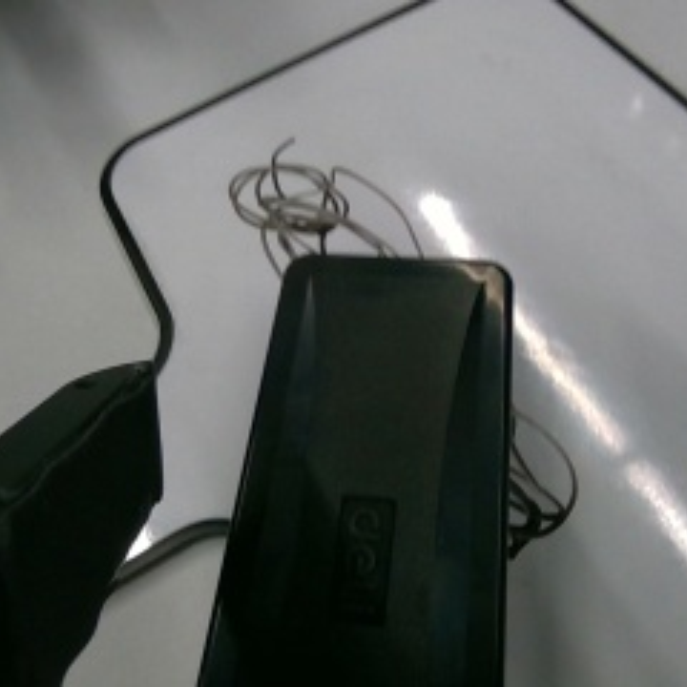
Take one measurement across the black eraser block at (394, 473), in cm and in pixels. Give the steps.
Actual span ~ 4.8 cm
Endpoints: (245, 469), (508, 477)
Span in pixels = sqrt((508 - 245)**2 + (477 - 469)**2) = 263 px
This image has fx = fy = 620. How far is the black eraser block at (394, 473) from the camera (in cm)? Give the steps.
Distance from the camera = focal length * actual span / span in pixels = 620 * 4.8 / 263 = 11.3 cm
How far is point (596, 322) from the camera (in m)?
0.154
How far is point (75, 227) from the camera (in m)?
0.189
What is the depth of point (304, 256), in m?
0.136
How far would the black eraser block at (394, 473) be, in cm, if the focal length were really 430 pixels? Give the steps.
Distance from the camera = focal length * actual span / span in pixels = 430 * 4.8 / 263 = 7.8 cm
